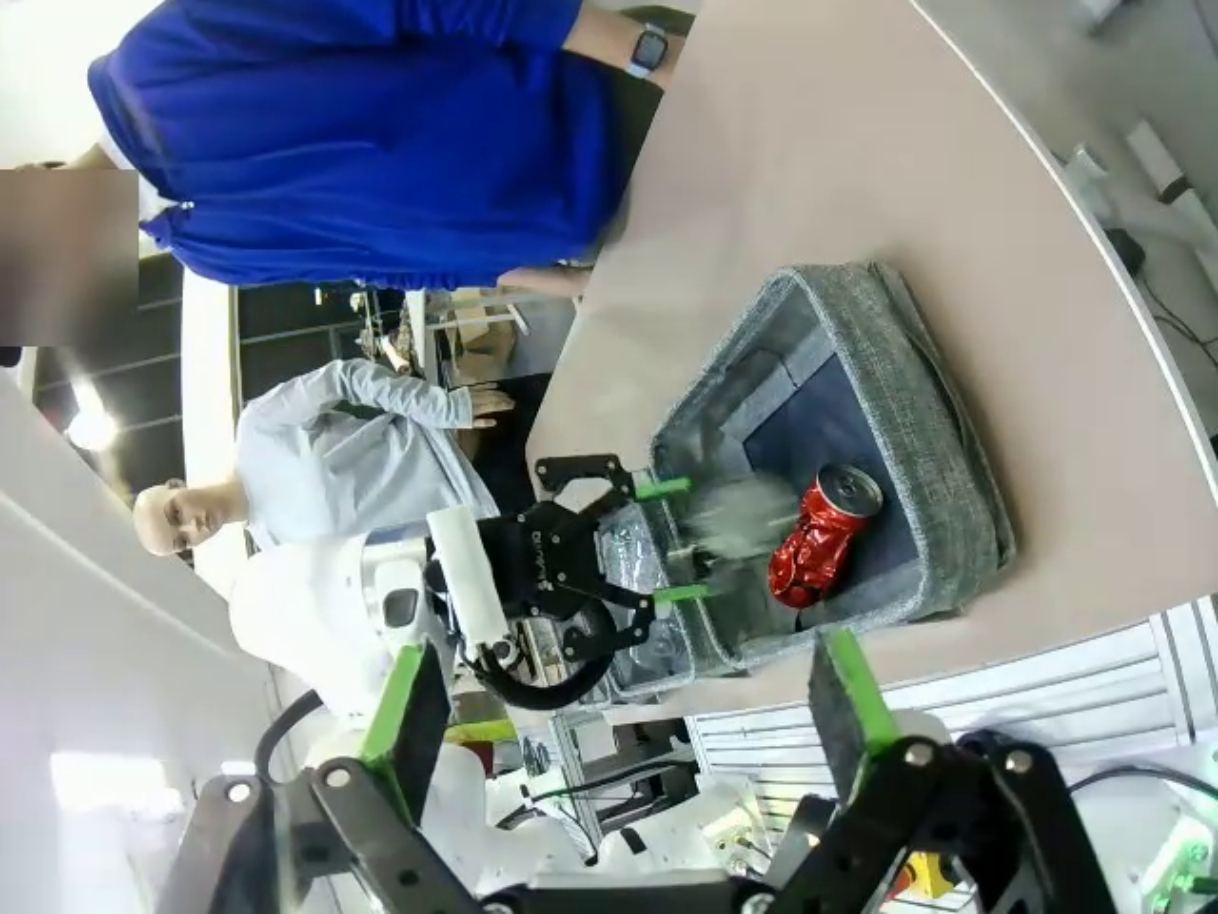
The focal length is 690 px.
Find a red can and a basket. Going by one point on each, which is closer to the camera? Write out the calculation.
Red can: at (819, 532), depth ≈ 47.9 cm
Basket: at (933, 408), depth ≈ 36.5 cm
Depths: 36.5 < 47.9
Closer to the camera: basket
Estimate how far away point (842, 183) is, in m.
0.45
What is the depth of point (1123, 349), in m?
0.28
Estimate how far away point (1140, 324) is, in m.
0.27
